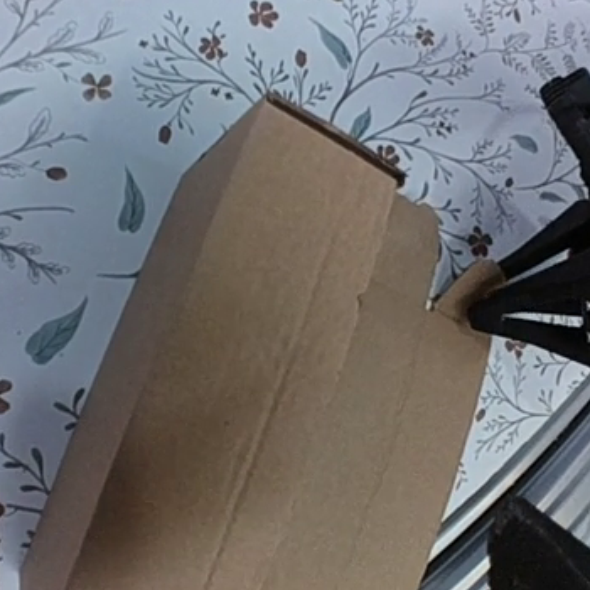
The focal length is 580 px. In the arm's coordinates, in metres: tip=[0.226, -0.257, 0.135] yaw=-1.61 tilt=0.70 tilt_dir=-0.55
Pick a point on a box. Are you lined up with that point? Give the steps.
Box: at (285, 260)
Going straight down, the gripper lands at: (172, 483)
Offset right in the image ~ 0.030 m
Offset up in the image ~ 0.057 m
Image right, in the arm's axes = (cos(yaw), sin(yaw)) = (cos(-1.61), sin(-1.61)) = (-0.039, -0.999)
Image up, in the arm's axes = (-sin(yaw), cos(yaw)) = (0.999, -0.039)
Move = offset right * image right + offset up * image up = 0.030 * (-0.039, -0.999) + 0.057 * (0.999, -0.039) = (0.056, -0.032) m
Target = tip + move = (0.226, -0.257) + (0.056, -0.032) = (0.282, -0.289) m
Length of the move = sqrt(0.056**2 + (-0.032)**2) = 0.064 m
Lined up (within 0.02 m)? 0.064 >= 0.02, so no
